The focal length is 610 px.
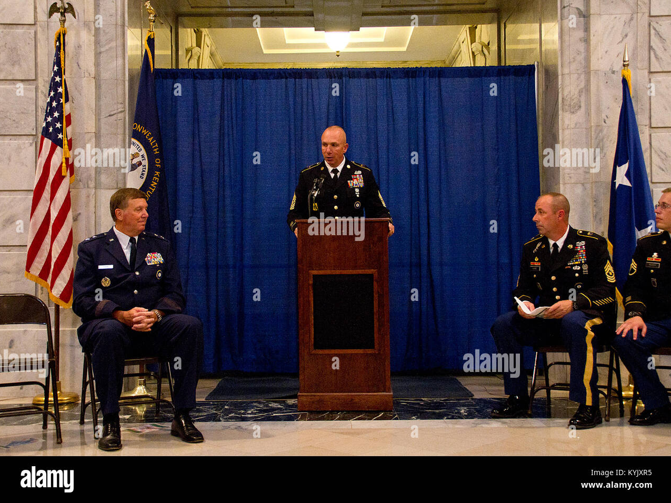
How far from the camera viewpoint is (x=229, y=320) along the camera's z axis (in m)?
5.30

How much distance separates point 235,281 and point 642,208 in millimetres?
3248

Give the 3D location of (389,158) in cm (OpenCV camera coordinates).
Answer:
(47, -82, 537)

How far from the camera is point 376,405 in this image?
389 cm

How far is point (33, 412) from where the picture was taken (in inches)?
134

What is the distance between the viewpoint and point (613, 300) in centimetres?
361

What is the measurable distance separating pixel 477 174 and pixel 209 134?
237 cm

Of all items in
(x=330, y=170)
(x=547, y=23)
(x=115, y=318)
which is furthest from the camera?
(x=547, y=23)

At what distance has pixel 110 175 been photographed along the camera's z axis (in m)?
4.69

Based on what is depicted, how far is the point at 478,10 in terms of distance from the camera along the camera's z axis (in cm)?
625

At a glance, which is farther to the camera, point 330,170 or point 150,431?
point 330,170

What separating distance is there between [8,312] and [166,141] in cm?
222

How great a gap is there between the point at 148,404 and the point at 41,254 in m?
1.31

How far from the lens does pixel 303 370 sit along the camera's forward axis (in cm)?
392

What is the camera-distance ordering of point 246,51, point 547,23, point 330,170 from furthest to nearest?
1. point 246,51
2. point 547,23
3. point 330,170

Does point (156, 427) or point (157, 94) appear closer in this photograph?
point (156, 427)

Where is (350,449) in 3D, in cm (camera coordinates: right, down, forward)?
(8, 98, 302)

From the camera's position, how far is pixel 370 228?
3873mm

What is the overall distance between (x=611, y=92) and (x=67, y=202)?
13.6 feet

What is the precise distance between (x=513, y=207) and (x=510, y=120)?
2.51 ft

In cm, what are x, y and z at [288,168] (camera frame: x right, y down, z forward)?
(-41, -73, 534)

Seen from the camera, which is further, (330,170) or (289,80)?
(289,80)

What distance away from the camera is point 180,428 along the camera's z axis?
330 centimetres
